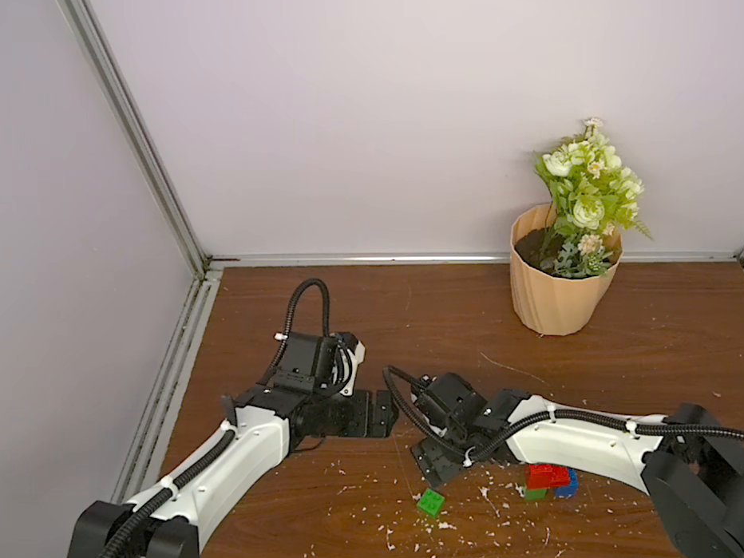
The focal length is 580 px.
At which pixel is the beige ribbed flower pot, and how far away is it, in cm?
(548, 304), 100.3 cm
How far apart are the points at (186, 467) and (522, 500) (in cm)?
54.6
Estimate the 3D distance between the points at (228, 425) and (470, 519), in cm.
45.6
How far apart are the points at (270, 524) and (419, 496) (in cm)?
23.2
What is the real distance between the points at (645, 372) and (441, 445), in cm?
51.9
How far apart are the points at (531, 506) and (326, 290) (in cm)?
45.9
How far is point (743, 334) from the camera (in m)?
1.137
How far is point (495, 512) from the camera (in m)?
0.891
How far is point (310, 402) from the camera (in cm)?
67.3
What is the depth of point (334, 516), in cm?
89.2
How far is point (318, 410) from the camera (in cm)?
68.9
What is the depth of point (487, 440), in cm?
66.8
